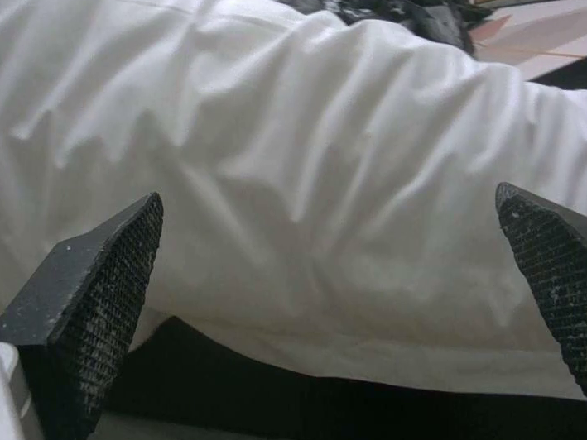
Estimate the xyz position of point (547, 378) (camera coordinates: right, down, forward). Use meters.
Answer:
(0.268, 0.125, 0.423)

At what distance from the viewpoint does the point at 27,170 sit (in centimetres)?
33.3

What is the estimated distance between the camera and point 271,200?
36.3 centimetres

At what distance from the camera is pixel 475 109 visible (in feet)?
1.23

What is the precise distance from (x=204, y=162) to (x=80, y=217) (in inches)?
4.43

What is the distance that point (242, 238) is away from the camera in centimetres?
36.8

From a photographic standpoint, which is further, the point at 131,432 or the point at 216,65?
the point at 131,432

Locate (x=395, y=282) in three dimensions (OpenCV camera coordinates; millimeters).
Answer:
(100, 46, 396)

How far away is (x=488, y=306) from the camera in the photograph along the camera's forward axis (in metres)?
0.40

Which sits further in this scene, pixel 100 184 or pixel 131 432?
pixel 131 432

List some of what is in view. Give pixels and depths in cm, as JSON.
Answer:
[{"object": "white sheet", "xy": [295, 144], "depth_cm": 36.1}]

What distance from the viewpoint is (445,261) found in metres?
0.39

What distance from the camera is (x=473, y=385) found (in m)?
0.43

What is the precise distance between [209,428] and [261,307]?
16.5 cm

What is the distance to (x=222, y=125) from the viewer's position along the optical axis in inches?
13.70

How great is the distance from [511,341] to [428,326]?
0.09 metres

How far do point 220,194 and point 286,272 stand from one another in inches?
3.35
